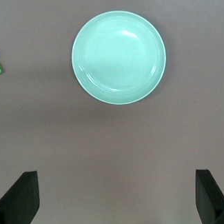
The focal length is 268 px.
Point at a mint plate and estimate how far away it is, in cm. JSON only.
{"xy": [119, 57], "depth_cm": 58.2}
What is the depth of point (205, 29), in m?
0.570
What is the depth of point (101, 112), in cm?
61.0
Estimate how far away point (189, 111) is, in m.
0.605
